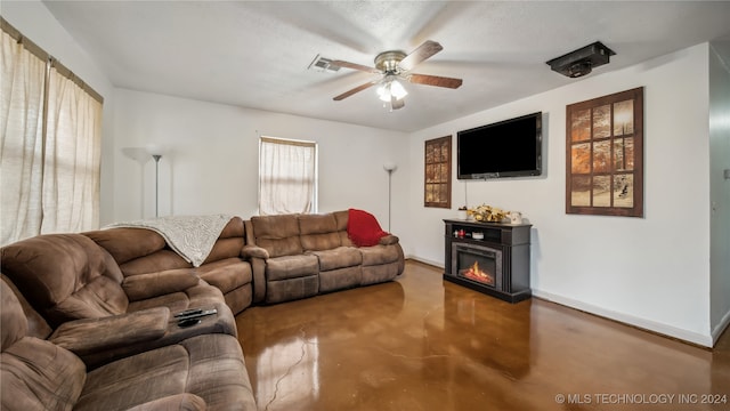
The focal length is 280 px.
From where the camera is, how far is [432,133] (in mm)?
5133

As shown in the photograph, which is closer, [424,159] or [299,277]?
[299,277]

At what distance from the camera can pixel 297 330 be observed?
8.61 ft

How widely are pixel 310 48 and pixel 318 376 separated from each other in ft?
8.56

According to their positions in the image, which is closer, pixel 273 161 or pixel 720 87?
pixel 720 87

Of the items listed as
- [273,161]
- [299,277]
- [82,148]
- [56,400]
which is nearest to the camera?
[56,400]

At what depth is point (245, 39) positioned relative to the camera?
91.2 inches

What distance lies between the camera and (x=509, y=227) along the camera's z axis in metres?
3.42

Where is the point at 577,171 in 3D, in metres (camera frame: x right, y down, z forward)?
(2.40, -0.38, 3.16)

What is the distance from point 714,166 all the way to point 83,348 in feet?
15.1

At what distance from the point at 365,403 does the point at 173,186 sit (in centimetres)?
358

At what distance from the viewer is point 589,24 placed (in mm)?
2119

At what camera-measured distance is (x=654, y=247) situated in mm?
2648

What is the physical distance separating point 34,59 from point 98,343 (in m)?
1.88

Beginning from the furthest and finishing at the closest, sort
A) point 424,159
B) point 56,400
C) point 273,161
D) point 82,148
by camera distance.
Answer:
point 424,159 > point 273,161 > point 82,148 > point 56,400

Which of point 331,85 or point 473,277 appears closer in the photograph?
point 331,85

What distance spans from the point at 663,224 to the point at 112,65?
5.55m

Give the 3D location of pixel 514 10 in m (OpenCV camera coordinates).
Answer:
(1.05, -1.36, 1.95)

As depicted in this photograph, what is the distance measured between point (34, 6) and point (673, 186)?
16.9 feet

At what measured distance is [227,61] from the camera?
270 cm

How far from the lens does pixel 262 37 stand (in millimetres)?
2281

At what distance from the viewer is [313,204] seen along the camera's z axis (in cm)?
478

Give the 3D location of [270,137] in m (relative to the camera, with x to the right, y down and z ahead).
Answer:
(-1.46, -1.06, 4.35)
